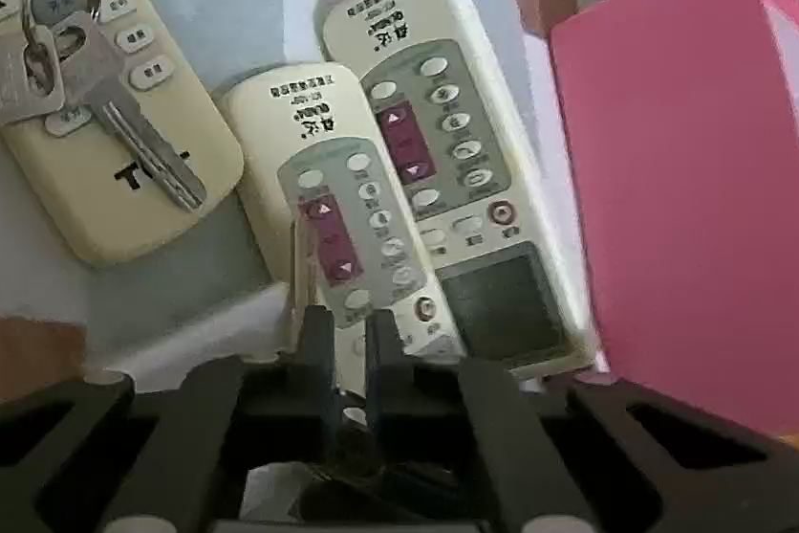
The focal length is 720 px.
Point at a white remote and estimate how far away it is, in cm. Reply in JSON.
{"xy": [418, 47], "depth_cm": 22.6}
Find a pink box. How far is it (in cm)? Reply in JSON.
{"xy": [742, 220], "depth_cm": 24.7}
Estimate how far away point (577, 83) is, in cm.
32.1
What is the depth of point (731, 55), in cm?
25.7
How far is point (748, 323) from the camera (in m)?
0.240
